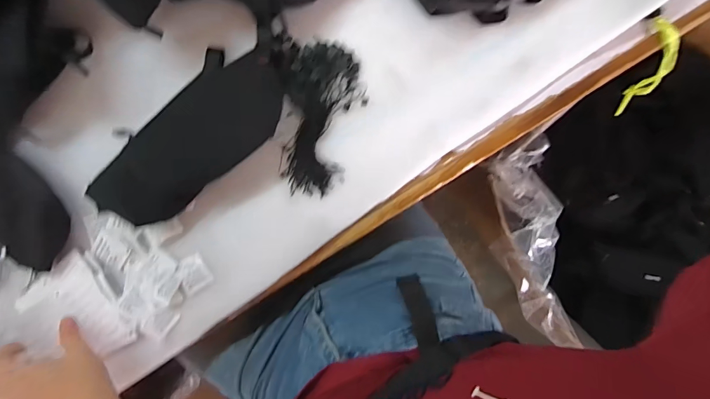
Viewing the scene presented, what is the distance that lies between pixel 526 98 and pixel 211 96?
36.0cm

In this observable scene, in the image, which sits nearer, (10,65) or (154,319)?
(10,65)

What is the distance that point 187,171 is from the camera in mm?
439

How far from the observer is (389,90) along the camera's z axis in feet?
1.479

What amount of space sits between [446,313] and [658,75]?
40.4 centimetres

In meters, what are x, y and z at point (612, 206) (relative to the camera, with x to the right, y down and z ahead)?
(0.545, 0.015, 0.814)

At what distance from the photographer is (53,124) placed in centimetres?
44.7

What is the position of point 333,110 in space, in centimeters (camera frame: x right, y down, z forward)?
(-2.5, -10.3, 44.7)

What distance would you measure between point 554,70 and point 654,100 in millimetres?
503

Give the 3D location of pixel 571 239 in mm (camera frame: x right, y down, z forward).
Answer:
(461, 85, 821)

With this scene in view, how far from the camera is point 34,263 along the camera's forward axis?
45.8 cm

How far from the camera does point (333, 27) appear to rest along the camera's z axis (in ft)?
1.450

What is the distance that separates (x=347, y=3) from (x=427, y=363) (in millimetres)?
393

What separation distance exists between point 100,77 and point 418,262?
0.439m

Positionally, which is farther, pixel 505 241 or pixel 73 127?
pixel 505 241

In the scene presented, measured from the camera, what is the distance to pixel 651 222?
2.700 feet

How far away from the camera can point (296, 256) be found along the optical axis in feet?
1.534

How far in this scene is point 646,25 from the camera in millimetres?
440

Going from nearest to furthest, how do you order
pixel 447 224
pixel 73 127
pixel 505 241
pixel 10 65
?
pixel 10 65
pixel 73 127
pixel 505 241
pixel 447 224

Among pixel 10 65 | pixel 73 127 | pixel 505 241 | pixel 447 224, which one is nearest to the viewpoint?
pixel 10 65

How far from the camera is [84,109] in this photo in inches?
17.55

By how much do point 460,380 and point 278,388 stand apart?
27.5cm

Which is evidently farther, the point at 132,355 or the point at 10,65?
the point at 132,355
